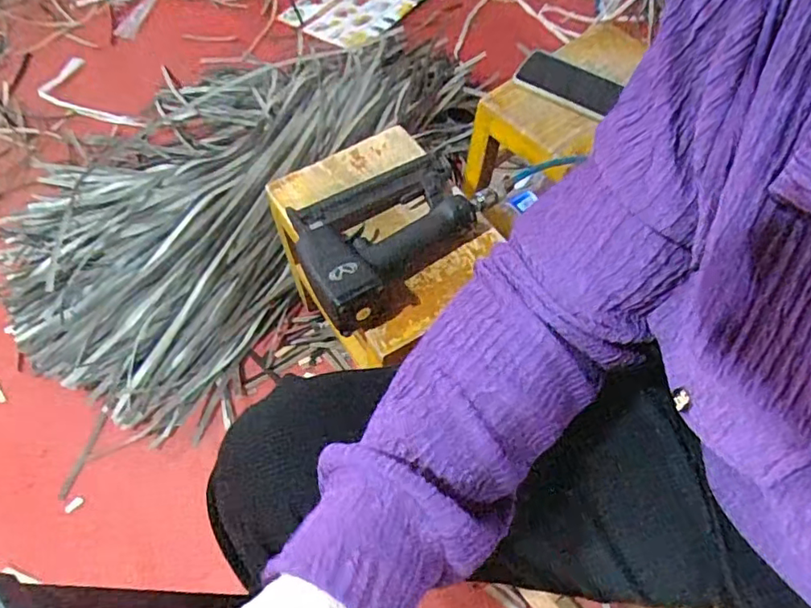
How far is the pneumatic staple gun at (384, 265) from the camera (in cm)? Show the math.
Opposite edges: (305, 276), (485, 204)
Real span ≈ 21.3 cm
Span in the image = √((485 − 305)² + (276 − 204)²) = 194 px
Focal length ≈ 570 px
Depth = focal length × real span / span in the image = 570 × 21.3 / 194 = 62.6 cm
